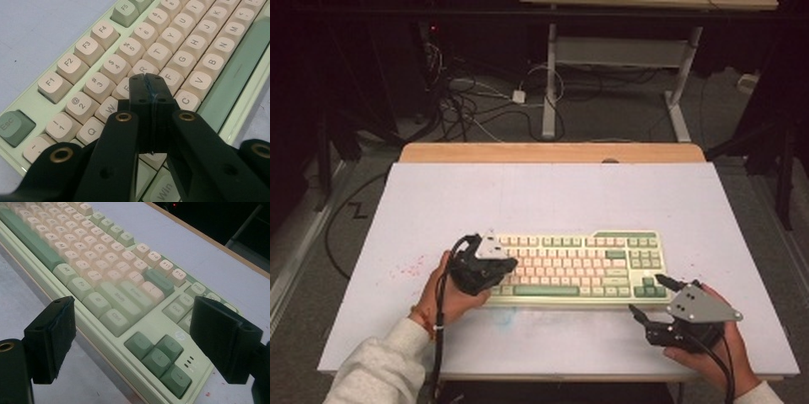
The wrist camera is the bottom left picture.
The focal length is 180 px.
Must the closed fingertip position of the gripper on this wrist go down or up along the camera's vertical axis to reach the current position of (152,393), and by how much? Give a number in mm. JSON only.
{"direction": "down", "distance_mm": 57}

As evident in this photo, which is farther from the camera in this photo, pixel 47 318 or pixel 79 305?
pixel 79 305

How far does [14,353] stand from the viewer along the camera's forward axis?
60 millimetres

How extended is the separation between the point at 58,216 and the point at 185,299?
7.53 inches

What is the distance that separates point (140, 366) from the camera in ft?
0.458

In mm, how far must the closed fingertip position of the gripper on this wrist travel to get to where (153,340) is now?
55

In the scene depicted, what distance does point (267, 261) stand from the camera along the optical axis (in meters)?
1.434

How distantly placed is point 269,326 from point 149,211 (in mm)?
342

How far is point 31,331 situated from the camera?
0.063m

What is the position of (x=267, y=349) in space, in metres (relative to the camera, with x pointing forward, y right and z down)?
(0.070, 0.047, 0.017)

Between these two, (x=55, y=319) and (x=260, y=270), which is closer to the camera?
(x=55, y=319)

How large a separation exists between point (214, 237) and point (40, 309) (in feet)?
5.679

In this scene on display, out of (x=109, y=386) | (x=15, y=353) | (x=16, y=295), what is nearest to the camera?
(x=15, y=353)

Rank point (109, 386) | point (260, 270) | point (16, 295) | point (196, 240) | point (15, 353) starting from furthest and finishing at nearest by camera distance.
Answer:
point (260, 270)
point (196, 240)
point (16, 295)
point (109, 386)
point (15, 353)

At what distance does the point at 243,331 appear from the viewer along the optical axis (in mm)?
73

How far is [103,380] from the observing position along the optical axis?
14.5cm

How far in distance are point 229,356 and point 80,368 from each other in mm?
111

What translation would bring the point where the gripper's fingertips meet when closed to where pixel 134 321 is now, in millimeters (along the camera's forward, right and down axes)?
(51, 1, 8)

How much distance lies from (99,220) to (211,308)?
21.8 cm

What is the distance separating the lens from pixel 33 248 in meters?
0.185

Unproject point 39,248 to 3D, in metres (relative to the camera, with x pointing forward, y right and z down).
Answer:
(0.183, -0.101, -0.058)

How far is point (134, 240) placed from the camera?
25.4 cm

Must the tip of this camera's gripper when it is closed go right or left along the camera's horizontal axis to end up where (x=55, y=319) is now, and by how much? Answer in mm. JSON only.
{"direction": "left", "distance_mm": 31}

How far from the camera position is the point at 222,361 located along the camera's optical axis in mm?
82

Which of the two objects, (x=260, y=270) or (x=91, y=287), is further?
(x=260, y=270)

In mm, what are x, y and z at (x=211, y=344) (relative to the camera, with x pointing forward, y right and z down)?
(89, 35, 20)

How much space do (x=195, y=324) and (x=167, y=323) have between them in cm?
7.7
